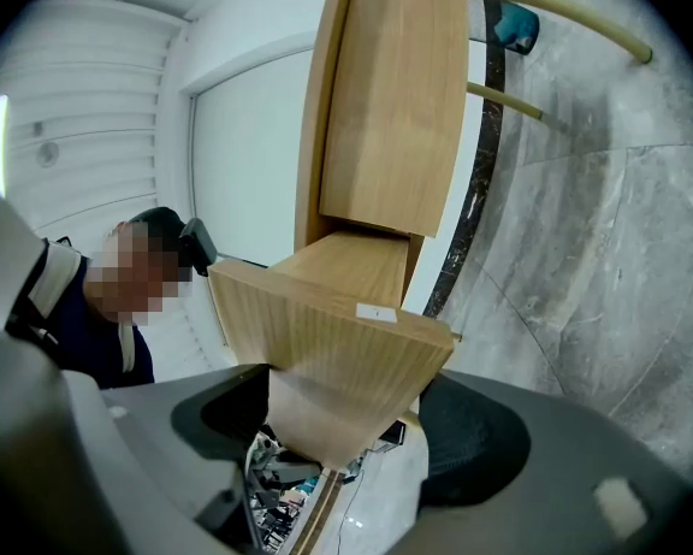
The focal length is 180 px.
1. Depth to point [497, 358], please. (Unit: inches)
16.5 in
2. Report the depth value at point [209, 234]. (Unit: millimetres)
1704 mm
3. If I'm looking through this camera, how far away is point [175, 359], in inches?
82.2 in
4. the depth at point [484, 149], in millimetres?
697 mm
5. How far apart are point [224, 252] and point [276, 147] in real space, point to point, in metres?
1.232 m
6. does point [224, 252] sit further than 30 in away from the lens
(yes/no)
Yes
